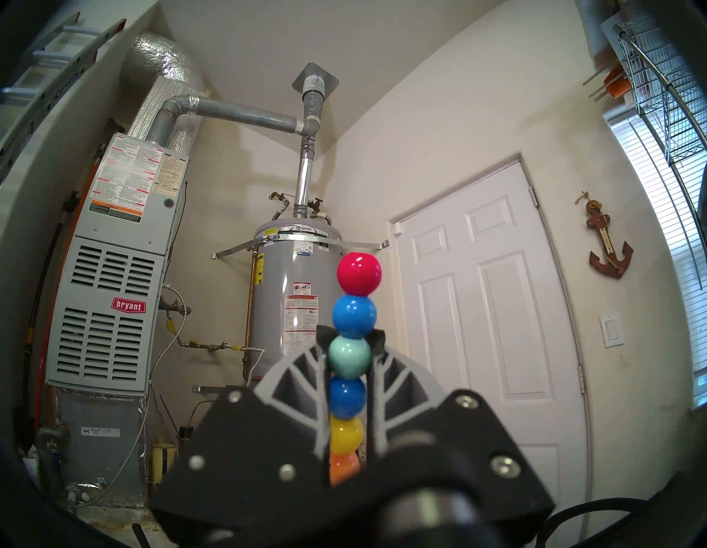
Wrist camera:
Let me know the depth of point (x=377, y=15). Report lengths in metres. About 1.51 m.
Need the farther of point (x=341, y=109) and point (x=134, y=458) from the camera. Point (x=341, y=109).
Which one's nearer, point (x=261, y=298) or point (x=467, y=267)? Point (x=467, y=267).
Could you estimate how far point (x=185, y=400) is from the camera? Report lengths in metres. About 1.45 m.
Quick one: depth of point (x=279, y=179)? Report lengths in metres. About 2.45 m.
